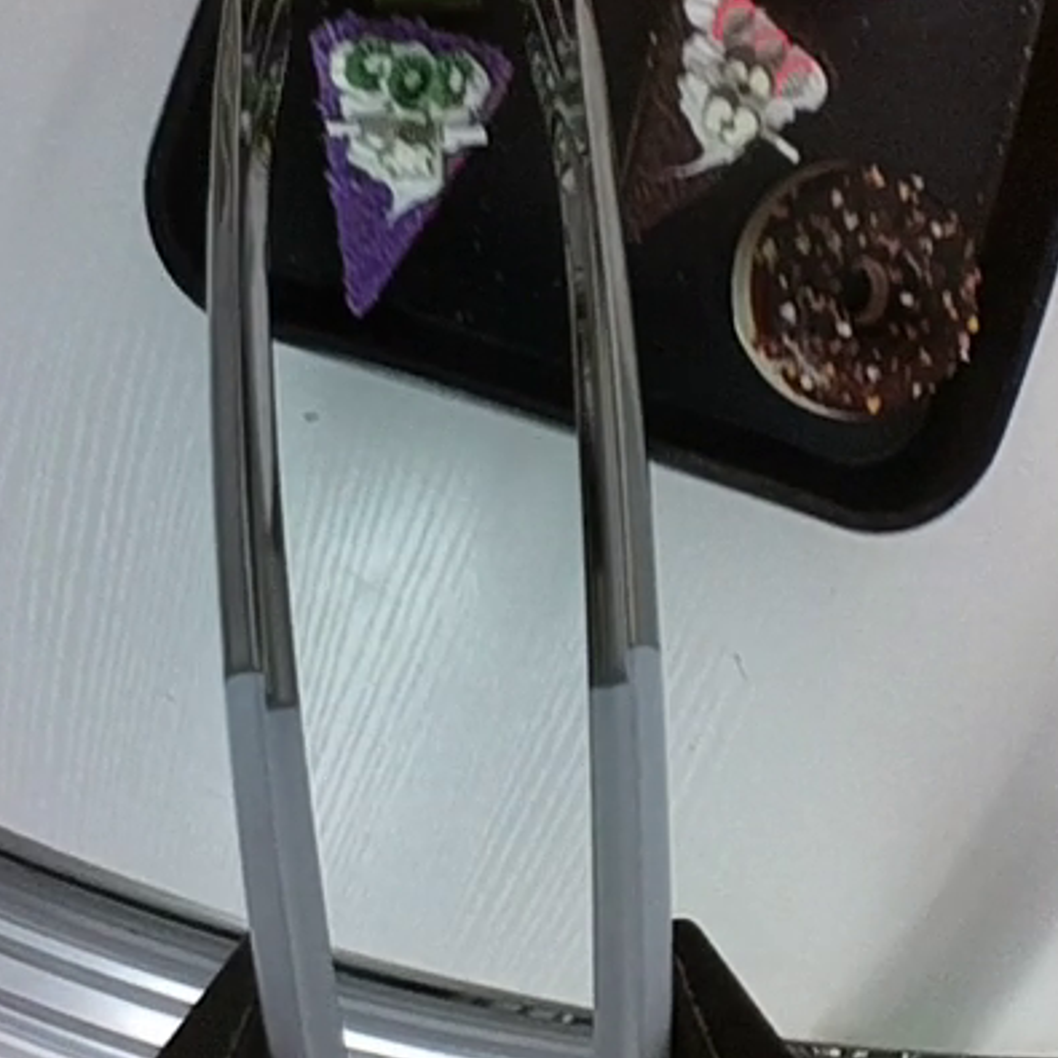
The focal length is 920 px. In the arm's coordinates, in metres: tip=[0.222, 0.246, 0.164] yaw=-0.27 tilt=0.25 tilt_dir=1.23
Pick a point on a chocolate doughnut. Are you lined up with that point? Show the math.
Chocolate doughnut: pixel (858, 274)
Where the gripper would land: (461, 559)
Gap right in the image ≈ 0.105 m
Gap up in the image ≈ 0.081 m
Image right, in the arm's axes = (cos(yaw), sin(yaw)) = (cos(-0.27), sin(-0.27)) = (0.964, -0.267)
Image up, in the arm's axes = (-sin(yaw), cos(yaw)) = (0.267, 0.964)
Move = gap right * image right + gap up * image up = 0.105 * (0.964, -0.267) + 0.081 * (0.267, 0.964) = (0.123, 0.050) m
Target = tip + move = (0.222, 0.246) + (0.123, 0.050) = (0.345, 0.296) m
Length of the move = sqrt(0.123^2 + 0.050^2) = 0.133 m
Lined up (within 0.02 m)? 0.133 >= 0.02, so no
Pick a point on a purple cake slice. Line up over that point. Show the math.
Purple cake slice: pixel (411, 92)
Where the gripper would land: (461, 559)
Gap right in the image ≈ -0.010 m
Gap up in the image ≈ 0.122 m
Image right, in the arm's axes = (cos(yaw), sin(yaw)) = (cos(-0.27), sin(-0.27)) = (0.964, -0.267)
Image up, in the arm's axes = (-sin(yaw), cos(yaw)) = (0.267, 0.964)
Move = gap right * image right + gap up * image up = -0.010 * (0.964, -0.267) + 0.122 * (0.267, 0.964) = (0.023, 0.120) m
Target = tip + move = (0.222, 0.246) + (0.023, 0.120) = (0.245, 0.366) m
Length of the move = sqrt(0.023^2 + 0.120^2) = 0.122 m
Already lined up (within 0.02 m)? 0.122 >= 0.02, so no
